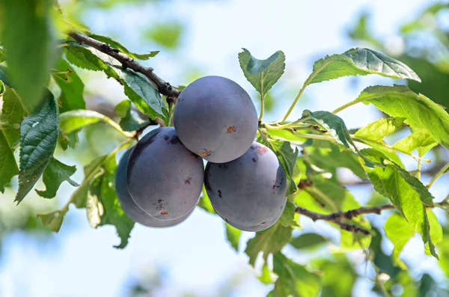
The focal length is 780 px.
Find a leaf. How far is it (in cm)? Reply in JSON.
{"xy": [360, 66], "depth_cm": 39.9}
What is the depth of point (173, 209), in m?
0.401
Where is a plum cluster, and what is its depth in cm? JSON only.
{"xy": [182, 170], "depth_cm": 39.9}
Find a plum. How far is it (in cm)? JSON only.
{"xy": [164, 175], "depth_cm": 39.6}
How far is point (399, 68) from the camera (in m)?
0.394
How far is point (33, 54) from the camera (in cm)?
26.8
